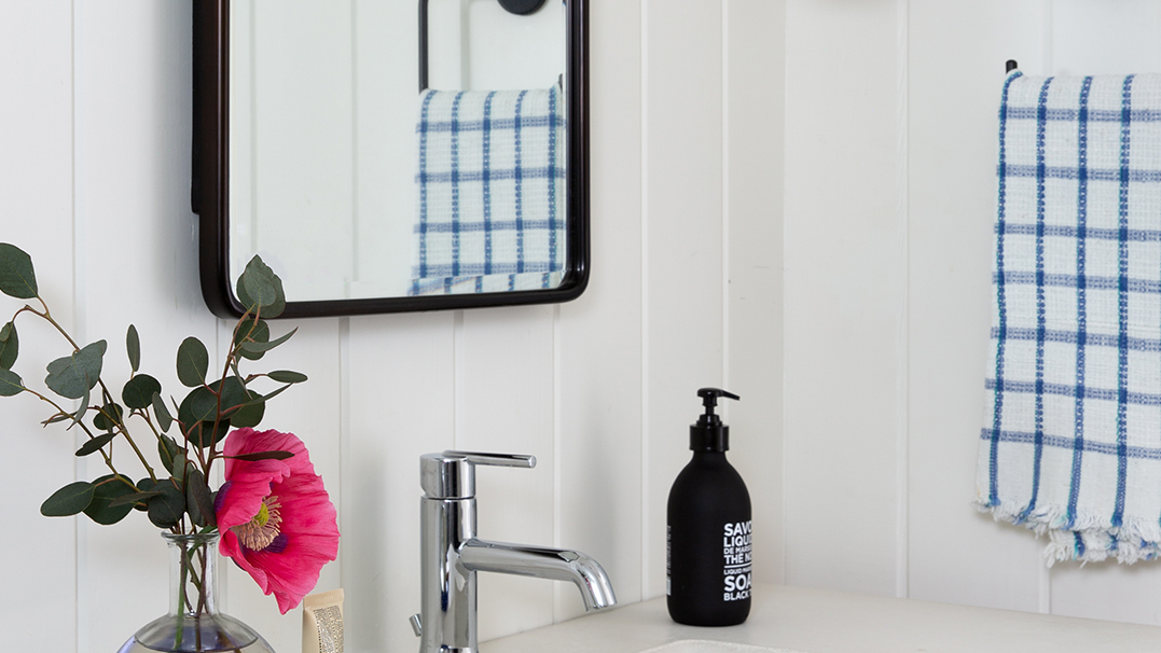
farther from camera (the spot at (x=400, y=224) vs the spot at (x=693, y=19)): the spot at (x=693, y=19)
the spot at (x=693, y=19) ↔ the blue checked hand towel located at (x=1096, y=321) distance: 0.42 metres
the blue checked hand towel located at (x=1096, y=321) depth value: 2.31 metres
